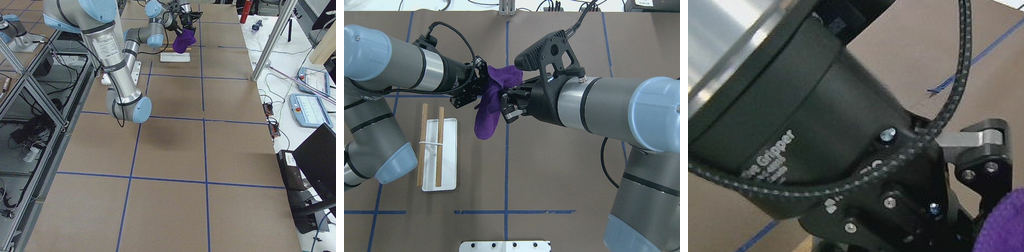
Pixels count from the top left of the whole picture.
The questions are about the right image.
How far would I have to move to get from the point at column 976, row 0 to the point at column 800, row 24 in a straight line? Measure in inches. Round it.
That's roughly 30 in.
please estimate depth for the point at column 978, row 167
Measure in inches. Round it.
Around 8 in.
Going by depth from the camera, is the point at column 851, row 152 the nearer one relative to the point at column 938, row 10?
yes
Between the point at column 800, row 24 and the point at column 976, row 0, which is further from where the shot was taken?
The point at column 976, row 0 is farther.
